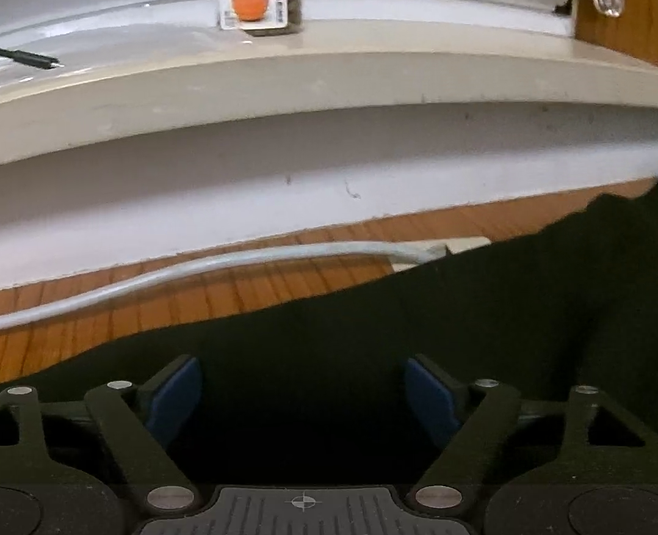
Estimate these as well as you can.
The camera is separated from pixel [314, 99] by 7.3 inches.
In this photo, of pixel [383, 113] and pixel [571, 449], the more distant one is pixel [383, 113].
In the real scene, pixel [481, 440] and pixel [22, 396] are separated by 3.8 inches, point to point.
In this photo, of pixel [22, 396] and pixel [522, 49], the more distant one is pixel [522, 49].
